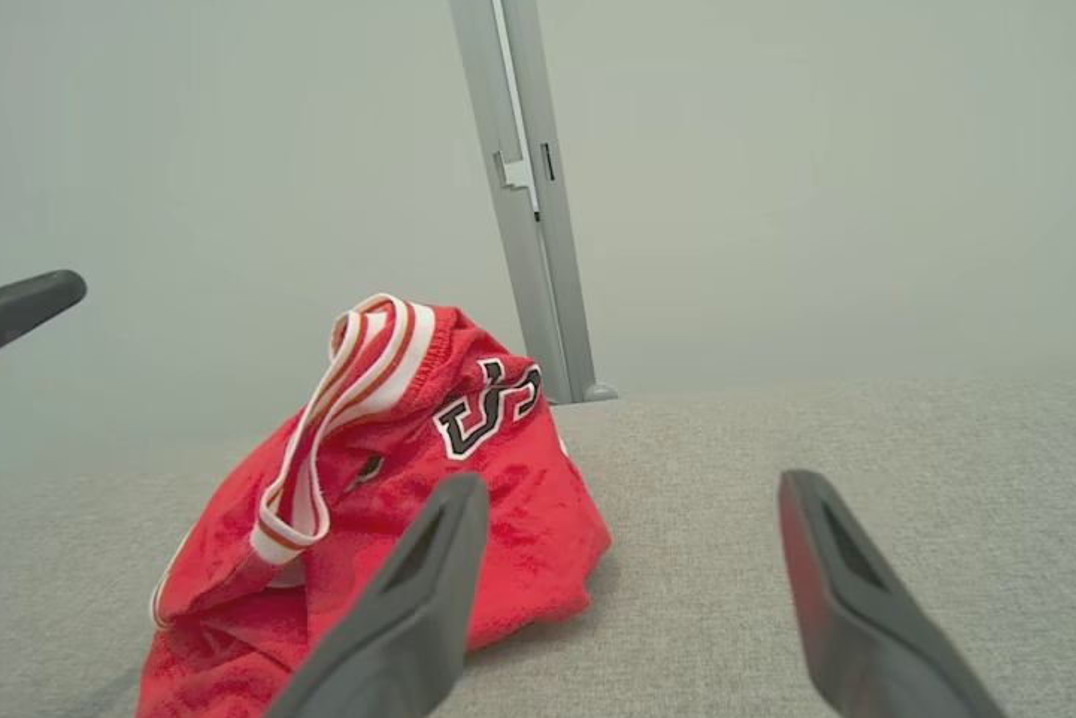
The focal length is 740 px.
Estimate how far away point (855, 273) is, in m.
0.751
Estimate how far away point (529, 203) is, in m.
0.742
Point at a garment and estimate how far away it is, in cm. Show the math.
Pixel: (423, 409)
Edge pixels: (159, 581), (553, 424)
Size in pixels = sqrt((553 - 159)^2 + (581 - 424)^2) = 424 px
Actual size ≈ 17.2 cm
Depth = focal length * actual size / size in pixels = 740 * 17.2 / 424 = 30.0 cm
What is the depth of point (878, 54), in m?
0.657
